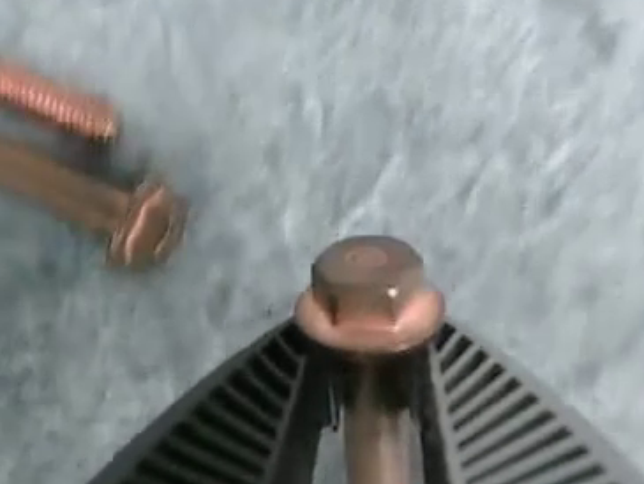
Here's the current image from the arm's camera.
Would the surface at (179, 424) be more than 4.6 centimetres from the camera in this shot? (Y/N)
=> Y
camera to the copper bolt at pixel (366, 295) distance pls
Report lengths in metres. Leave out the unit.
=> 0.113
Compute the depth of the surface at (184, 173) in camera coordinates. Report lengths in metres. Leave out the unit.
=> 0.179
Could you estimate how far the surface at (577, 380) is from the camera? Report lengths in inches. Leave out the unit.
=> 7.3
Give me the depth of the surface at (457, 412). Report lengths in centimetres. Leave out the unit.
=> 9.9
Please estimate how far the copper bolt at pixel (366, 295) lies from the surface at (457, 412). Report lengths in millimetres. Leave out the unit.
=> 23
